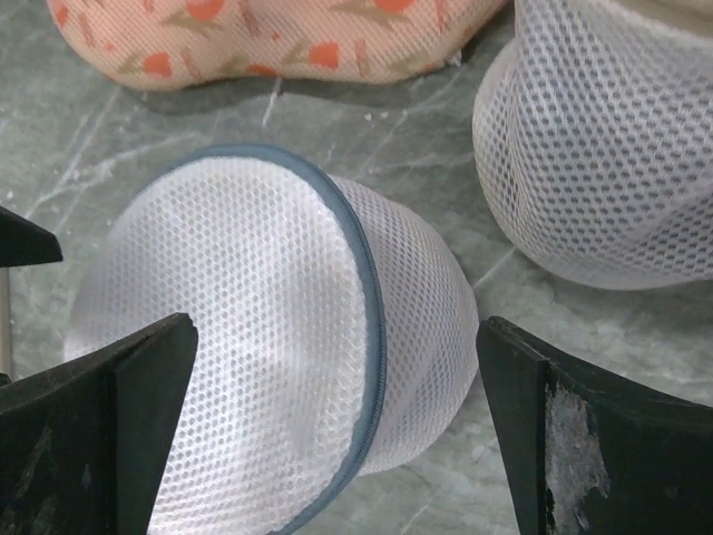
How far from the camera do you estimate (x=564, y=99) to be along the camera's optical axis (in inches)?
7.35

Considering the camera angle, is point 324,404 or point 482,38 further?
point 482,38

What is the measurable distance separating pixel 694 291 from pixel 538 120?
0.504 ft

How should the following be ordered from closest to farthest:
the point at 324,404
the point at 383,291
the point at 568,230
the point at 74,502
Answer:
the point at 74,502 < the point at 324,404 < the point at 383,291 < the point at 568,230

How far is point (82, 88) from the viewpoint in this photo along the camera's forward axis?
371 mm

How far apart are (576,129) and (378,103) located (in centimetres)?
15.4

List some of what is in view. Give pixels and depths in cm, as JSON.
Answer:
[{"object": "bag", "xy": [240, 323], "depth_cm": 19.3}]

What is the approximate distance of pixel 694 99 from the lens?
0.165 metres

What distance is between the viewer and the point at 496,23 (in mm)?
293

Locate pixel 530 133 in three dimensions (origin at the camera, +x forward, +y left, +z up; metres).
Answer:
(0.196, -0.071, 0.055)

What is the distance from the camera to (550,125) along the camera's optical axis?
0.190 m

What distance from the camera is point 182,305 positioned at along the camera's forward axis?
0.678ft

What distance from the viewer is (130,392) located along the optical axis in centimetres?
10.5

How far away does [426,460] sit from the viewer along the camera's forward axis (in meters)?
0.301

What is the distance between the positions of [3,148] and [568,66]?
1.394ft

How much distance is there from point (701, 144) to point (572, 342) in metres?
0.142

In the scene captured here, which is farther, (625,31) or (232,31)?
(232,31)

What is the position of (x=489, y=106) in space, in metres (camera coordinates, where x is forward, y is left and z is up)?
(0.255, -0.070, 0.085)
